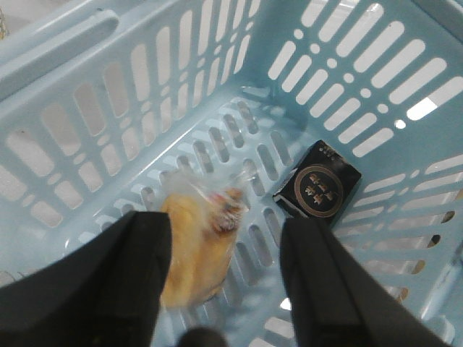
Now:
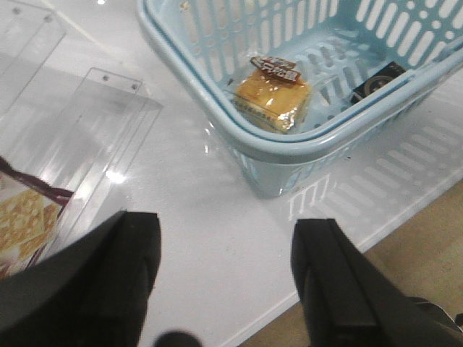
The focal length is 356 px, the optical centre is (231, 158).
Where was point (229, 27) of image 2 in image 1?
[87, 147]
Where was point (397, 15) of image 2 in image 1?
[327, 84]
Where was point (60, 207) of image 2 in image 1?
out of view
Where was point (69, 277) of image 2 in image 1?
on the gripper
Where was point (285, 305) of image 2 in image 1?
out of view
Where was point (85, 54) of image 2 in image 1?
out of view
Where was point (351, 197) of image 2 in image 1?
out of view
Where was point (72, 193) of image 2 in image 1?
out of view
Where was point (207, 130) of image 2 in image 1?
hidden
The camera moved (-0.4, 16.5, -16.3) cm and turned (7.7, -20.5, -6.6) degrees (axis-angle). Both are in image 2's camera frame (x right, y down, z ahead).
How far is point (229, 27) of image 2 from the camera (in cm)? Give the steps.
In image 1: (87, 147)
Lens distortion: small
With the camera's turn undone = (87, 147) rotated by (-7.7, 20.5, 6.6) degrees = (221, 186)
Parallax in y = 186 - 27 = 159 px
Pixels from centre = 186 - 158 = 28 px
Depth = (focal length * move down - pixels from centre * move ahead) / parallax = (356 * 16.5 - 28 * (-16.3)) / 159 = (5874 - (-456.4)) / 159 = 6330.4 / 159 = 39.8 cm
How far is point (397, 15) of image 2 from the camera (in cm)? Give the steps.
In image 1: (327, 84)
Lens distortion: small
With the camera's turn undone = (327, 84) rotated by (-7.7, 20.5, 6.6) degrees = (489, 146)
Parallax in y = 146 - 15 = 131 px
Pixels from centre = 146 - 158 = -12 px
Depth = (focal length * move down - pixels from centre * move ahead) / parallax = (356 * 16.5 - (-12) * (-16.3)) / 131 = (5874 - 195.6) / 131 = 5678.4 / 131 = 43.3 cm
